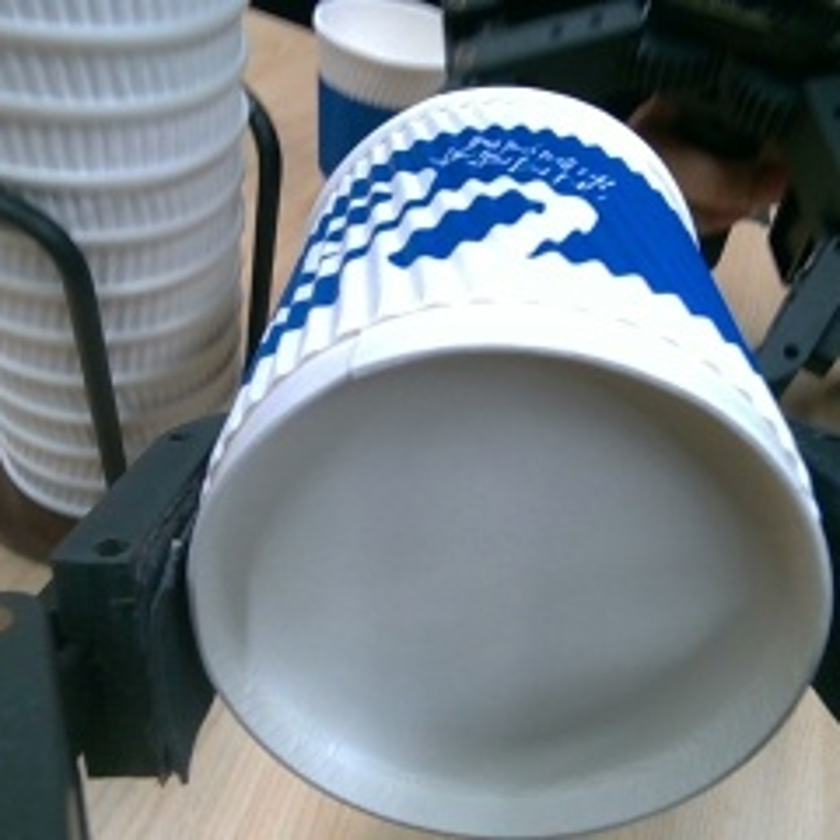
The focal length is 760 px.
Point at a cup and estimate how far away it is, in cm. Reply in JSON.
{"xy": [509, 572], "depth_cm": 7.1}
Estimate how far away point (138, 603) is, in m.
0.067
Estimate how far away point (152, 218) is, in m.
0.173
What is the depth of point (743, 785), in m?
0.230
